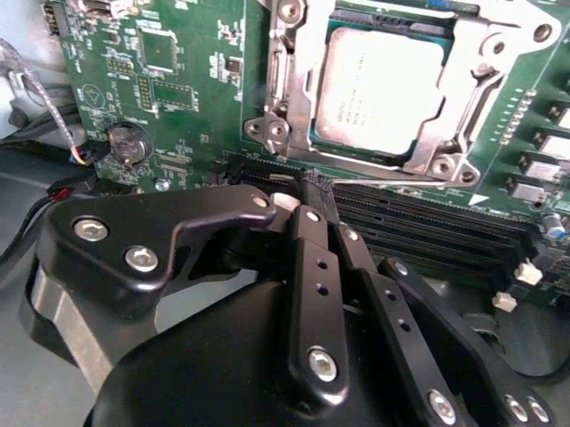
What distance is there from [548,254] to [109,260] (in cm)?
15.7

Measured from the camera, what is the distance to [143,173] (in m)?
0.197

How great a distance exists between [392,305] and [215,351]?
4.7 centimetres

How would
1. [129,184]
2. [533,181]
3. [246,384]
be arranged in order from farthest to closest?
[129,184] > [533,181] > [246,384]

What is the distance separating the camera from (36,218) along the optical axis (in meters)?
0.179

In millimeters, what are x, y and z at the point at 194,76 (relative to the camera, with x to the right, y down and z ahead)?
(-39, -59, 153)

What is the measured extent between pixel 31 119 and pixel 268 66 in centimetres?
17.3

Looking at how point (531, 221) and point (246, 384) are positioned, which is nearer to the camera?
point (246, 384)

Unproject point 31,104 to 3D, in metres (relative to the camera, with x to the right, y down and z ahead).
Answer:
(-0.154, -0.066, 0.213)

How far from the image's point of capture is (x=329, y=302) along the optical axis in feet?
0.261

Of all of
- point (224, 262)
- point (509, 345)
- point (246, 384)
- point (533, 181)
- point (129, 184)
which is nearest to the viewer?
point (246, 384)

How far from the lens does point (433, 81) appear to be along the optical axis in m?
0.122

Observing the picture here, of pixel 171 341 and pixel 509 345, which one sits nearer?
pixel 171 341

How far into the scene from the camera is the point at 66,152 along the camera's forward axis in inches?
8.85

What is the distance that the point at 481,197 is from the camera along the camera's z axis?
0.499 ft

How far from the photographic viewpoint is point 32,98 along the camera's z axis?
0.690ft

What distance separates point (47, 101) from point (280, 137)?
0.350 ft

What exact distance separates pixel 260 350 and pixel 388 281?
4.8 cm

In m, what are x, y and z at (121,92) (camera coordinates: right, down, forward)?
(-0.078, -0.057, 0.168)

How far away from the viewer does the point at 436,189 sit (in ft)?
0.507

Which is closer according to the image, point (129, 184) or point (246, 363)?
point (246, 363)

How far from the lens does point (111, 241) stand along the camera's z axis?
0.071m

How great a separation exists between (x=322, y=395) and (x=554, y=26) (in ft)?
0.423
